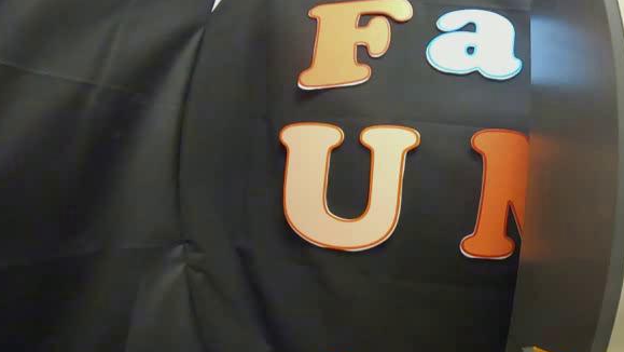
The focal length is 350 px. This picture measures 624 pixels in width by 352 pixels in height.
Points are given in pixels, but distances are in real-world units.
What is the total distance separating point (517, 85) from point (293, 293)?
29.92 inches

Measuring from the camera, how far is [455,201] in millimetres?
686

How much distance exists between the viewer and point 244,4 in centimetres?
88.6

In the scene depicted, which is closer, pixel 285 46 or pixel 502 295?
pixel 502 295

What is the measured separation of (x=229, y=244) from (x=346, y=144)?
39.8 cm

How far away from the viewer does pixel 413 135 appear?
2.396ft

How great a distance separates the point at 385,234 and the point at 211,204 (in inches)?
17.11

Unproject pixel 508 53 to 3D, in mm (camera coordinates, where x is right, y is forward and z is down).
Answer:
(414, 659, -332)

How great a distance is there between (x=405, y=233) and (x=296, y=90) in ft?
1.534

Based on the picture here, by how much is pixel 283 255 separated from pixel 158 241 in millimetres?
348

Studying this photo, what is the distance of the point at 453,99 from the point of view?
702 mm

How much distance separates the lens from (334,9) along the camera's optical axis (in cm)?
82.8

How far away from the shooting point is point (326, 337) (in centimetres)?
77.7

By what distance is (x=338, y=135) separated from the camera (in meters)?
0.798

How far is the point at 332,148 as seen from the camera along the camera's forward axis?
2.625 feet

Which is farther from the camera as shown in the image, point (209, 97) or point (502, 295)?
point (209, 97)

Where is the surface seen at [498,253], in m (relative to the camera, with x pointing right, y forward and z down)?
(0.384, 0.641, 0.186)

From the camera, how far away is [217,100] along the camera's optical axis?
865mm

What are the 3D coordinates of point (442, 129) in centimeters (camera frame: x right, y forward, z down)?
(27.3, 70.5, -11.8)

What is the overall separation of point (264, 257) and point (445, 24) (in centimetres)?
75.9
